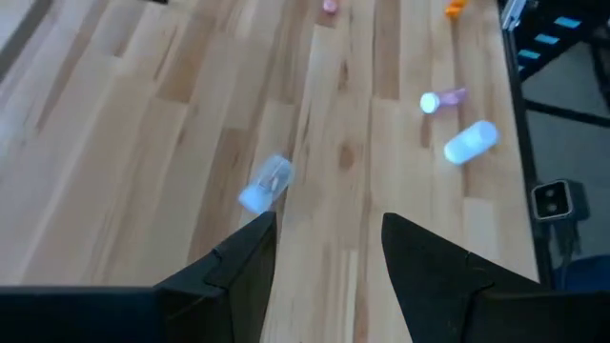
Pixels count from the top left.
Prompt: Camera's view: is rightward or leftward the way to push the pink bottle seen at (435, 100) so it ends up touching the white cap seen at (254, 196)? Format: JSON
Response: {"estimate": "leftward"}

Prompt: If the pink bottle seen at (435, 100) and the white cap seen at (254, 196) got mixed up and traded places, where would the pink bottle seen at (435, 100) sit relative to the white cap seen at (254, 196) afterward, right or left? Format: JSON
Response: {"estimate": "left"}

Prompt: After a pan to centre the small white-capped bottle seen at (477, 138) that stops halfway, on which side of centre does the small white-capped bottle seen at (477, 138) remain, right or left? Format: JSON
Response: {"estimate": "right"}

Prompt: To move the small white-capped bottle seen at (477, 138) toward the middle of the image, do I slide it right or left? Format: JSON
Response: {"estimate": "left"}

